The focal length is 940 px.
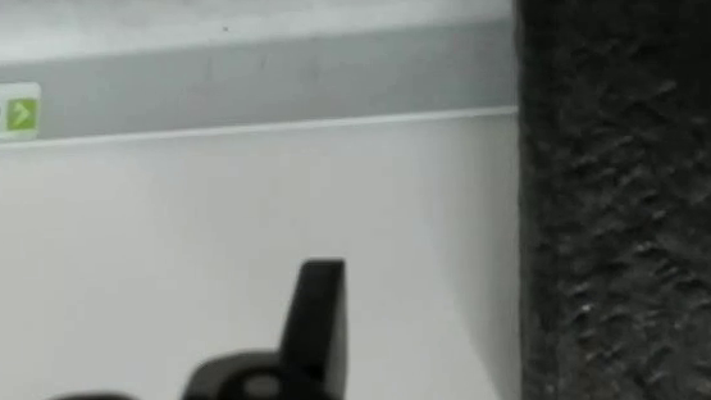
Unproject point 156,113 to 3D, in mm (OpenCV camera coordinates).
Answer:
(-55, -24, 265)

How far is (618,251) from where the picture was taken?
0.616ft

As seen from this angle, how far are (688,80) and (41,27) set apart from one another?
17.3 cm

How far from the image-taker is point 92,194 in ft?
0.90

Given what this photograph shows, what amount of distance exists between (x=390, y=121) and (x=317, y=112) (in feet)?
0.07

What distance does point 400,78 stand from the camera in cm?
24.4

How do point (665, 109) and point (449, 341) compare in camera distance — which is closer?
point (665, 109)

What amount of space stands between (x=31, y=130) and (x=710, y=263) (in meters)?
0.19

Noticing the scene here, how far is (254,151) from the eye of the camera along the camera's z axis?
0.853 ft

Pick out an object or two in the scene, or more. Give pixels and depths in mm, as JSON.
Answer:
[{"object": "white board", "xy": [144, 264], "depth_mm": 269}, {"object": "metal ledge", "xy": [208, 48], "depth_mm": 261}, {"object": "eraser", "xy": [647, 201], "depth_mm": 186}]

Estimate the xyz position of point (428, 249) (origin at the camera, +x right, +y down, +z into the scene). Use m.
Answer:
(0.019, 0.013, 0.243)

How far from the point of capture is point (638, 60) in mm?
186

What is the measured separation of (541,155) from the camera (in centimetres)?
19.1

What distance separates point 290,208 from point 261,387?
0.466 ft

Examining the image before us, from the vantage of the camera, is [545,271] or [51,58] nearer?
[545,271]

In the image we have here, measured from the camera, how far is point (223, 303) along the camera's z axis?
0.854 ft

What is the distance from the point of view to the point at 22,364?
27.9 cm
